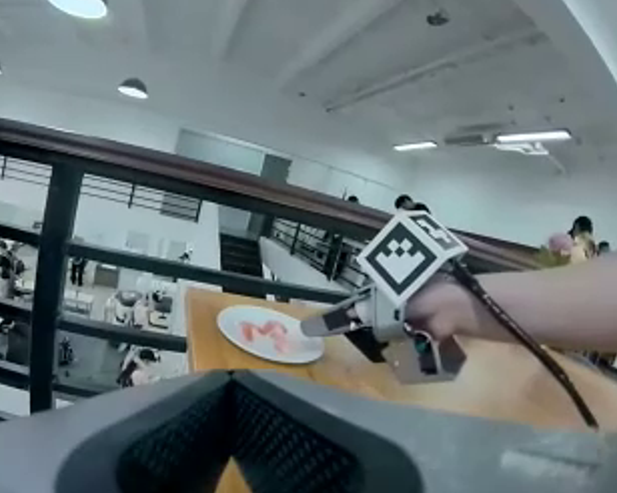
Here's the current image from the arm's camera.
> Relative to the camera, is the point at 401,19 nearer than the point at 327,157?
Yes
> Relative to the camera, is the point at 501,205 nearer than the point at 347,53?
No
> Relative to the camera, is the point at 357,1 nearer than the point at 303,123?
Yes
